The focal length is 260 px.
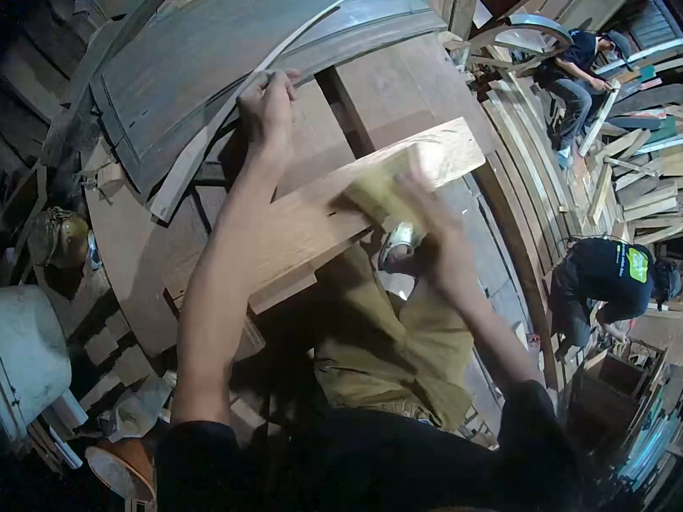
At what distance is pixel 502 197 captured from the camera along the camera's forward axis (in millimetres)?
1013

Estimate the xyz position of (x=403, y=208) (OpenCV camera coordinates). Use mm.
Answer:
(68, -52, 278)

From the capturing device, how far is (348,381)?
430 millimetres

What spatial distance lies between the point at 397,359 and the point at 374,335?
62 millimetres

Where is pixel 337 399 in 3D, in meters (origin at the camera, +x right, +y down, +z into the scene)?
(-0.011, 0.257, 0.421)

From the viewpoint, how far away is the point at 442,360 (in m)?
0.46

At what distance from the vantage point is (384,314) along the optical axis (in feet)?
1.66

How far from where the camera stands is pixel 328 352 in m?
0.46

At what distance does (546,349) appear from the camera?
3.985ft

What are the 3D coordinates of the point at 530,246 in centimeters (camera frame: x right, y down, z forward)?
(91.8, -4.3, 103.5)

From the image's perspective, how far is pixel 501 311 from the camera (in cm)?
117.4

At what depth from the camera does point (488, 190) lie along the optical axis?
104.1 cm

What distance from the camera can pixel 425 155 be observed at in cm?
30.7
